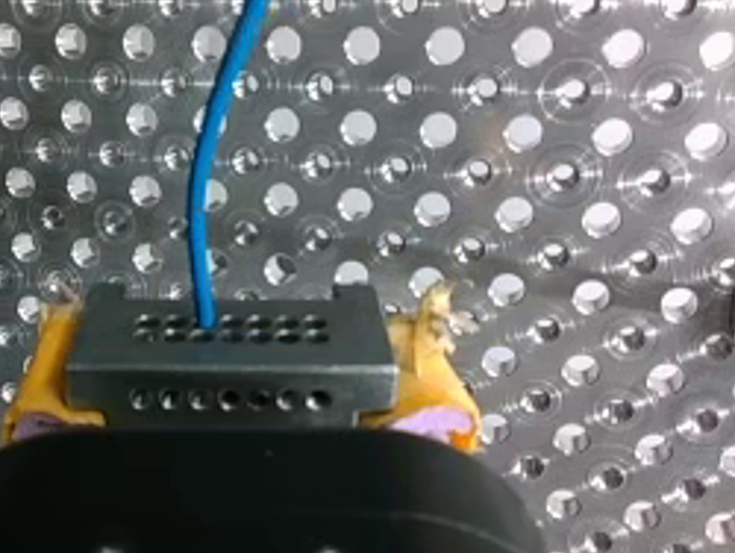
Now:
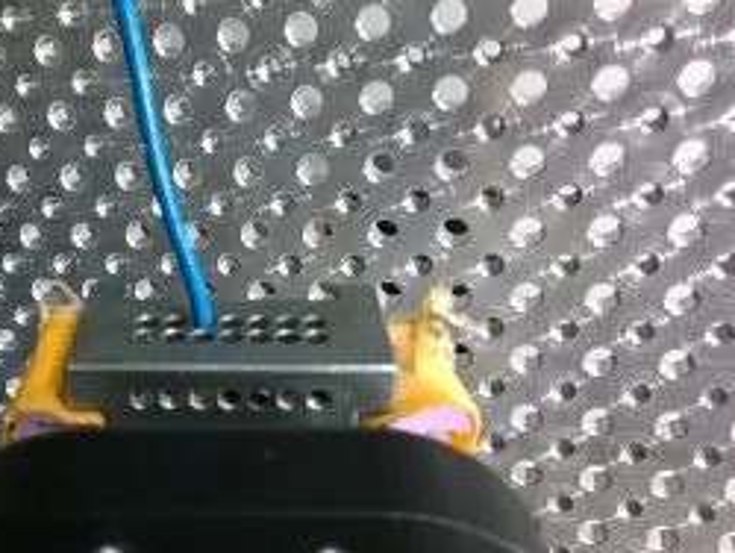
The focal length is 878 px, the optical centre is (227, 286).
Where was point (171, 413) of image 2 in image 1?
moved
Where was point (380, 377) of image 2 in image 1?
moved
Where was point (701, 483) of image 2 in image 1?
out of view
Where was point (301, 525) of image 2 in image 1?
on the gripper
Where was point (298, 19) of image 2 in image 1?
out of view
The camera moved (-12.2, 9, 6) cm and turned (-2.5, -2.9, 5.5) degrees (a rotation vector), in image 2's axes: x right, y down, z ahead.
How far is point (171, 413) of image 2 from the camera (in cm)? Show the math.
In image 1: it moved, so can't triangulate
Depth ≈ 12.3 cm
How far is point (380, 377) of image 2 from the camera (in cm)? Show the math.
In image 1: it moved, so can't triangulate
Depth ≈ 11.6 cm
